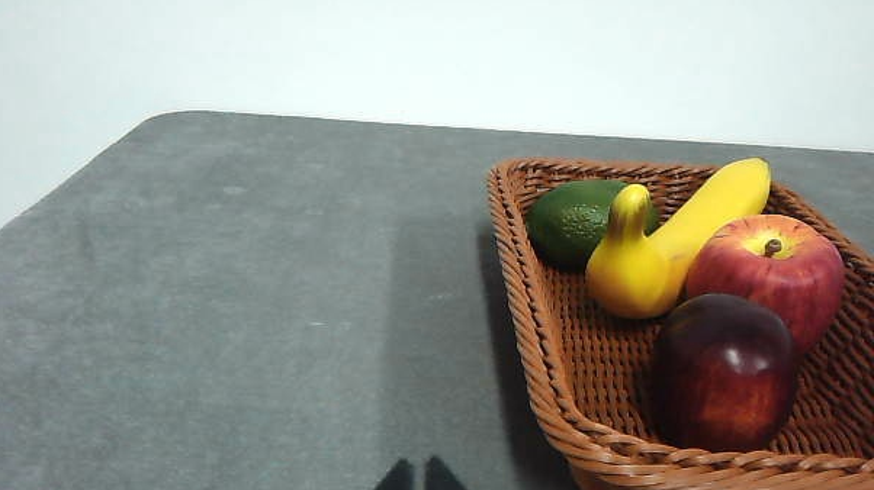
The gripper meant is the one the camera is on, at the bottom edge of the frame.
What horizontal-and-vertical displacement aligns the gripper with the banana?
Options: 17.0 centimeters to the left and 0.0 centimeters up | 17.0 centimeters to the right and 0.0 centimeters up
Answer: 17.0 centimeters to the right and 0.0 centimeters up
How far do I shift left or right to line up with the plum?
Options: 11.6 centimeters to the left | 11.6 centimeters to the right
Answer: 11.6 centimeters to the right
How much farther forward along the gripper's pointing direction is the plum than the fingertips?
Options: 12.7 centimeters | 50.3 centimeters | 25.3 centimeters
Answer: 12.7 centimeters
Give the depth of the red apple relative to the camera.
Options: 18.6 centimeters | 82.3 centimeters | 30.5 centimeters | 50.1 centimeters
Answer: 30.5 centimeters
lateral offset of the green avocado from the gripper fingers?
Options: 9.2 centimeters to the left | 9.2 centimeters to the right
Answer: 9.2 centimeters to the right
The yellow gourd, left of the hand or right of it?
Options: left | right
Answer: right
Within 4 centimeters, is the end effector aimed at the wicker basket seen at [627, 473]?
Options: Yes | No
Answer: No
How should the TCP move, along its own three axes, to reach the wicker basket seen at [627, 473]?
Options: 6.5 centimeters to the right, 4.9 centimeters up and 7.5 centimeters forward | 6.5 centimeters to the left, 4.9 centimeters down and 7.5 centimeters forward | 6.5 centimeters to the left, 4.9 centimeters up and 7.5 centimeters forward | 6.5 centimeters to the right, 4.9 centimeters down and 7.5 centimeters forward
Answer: 6.5 centimeters to the right, 4.9 centimeters down and 7.5 centimeters forward
